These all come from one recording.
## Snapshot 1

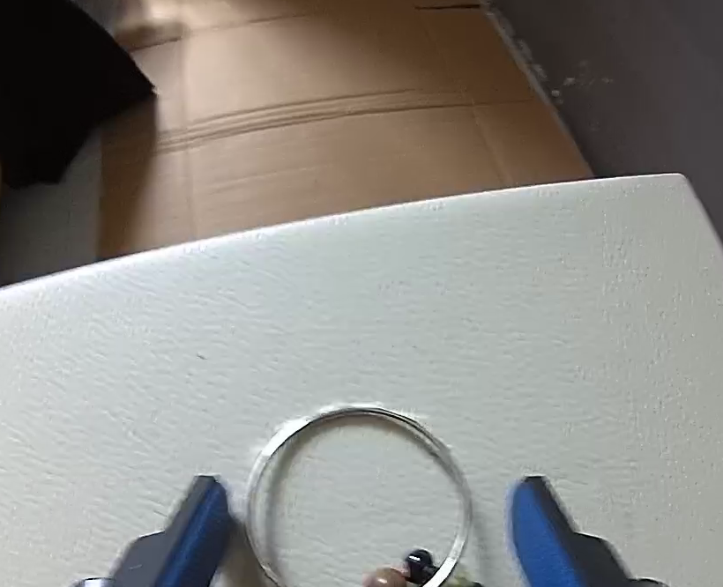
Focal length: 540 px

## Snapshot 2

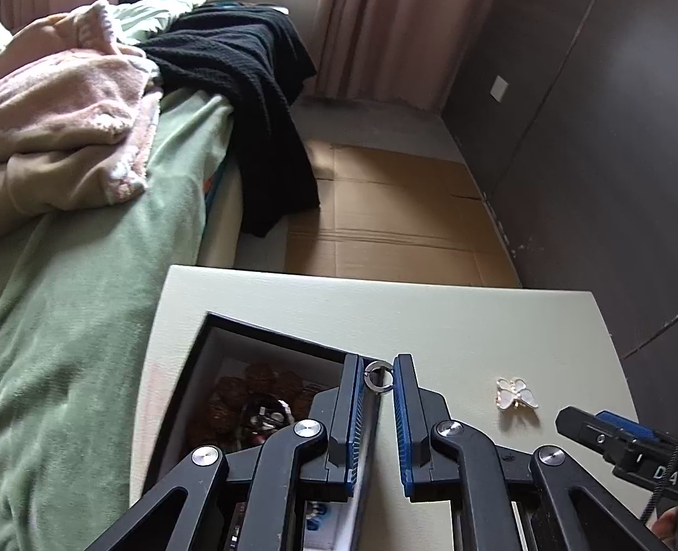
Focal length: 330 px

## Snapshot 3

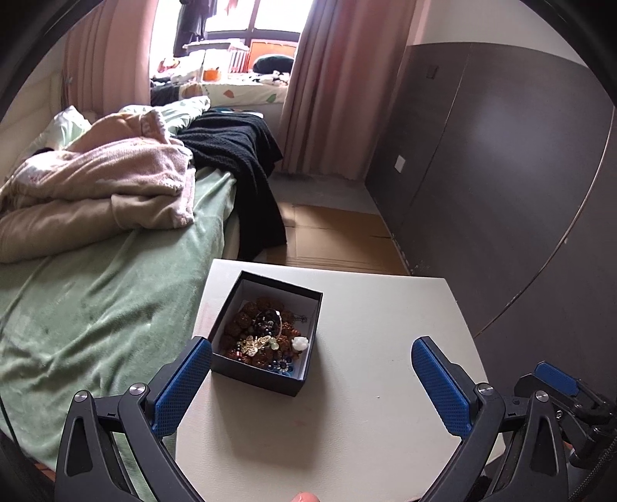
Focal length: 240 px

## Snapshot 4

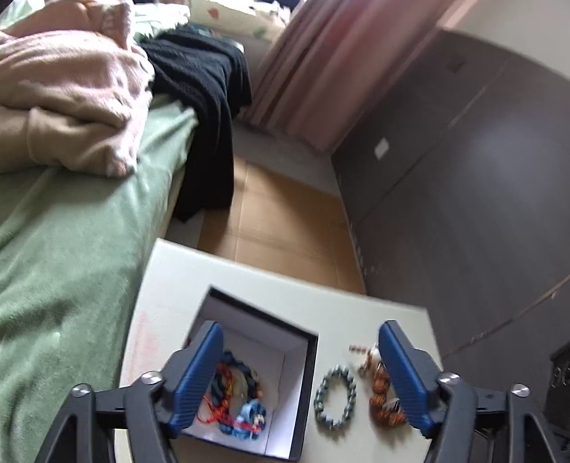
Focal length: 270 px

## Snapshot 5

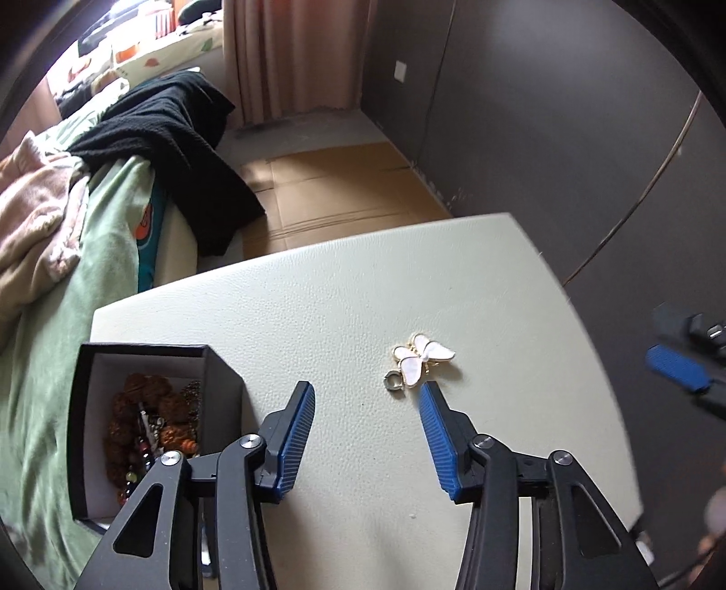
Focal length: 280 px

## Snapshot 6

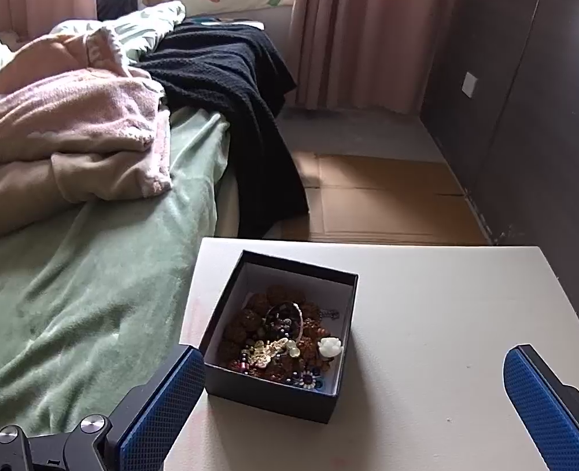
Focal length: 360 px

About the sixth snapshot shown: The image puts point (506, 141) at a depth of 941 millimetres.
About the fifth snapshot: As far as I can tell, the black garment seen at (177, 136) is 395 millimetres from the camera.
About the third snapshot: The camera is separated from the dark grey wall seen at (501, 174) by 543 millimetres.
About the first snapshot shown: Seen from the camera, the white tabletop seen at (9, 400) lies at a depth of 122 millimetres.
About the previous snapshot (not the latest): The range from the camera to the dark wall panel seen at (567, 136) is 373 millimetres.
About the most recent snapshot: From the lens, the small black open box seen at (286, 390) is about 222 millimetres away.
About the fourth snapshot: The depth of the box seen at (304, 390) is 185 millimetres.
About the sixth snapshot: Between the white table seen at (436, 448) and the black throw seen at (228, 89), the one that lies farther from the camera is the black throw.
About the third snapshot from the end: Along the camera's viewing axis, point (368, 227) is 1172 millimetres out.
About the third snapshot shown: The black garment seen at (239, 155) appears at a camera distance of 628 millimetres.
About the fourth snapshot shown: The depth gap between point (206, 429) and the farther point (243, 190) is 942 millimetres.
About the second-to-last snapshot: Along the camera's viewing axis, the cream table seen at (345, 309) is 195 millimetres out.
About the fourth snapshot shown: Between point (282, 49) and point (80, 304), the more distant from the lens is point (282, 49).
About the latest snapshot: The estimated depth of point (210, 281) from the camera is 353 millimetres.
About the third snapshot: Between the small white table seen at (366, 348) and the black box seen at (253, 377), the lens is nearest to the black box.
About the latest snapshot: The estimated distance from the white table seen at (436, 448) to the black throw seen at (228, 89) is 686 millimetres.
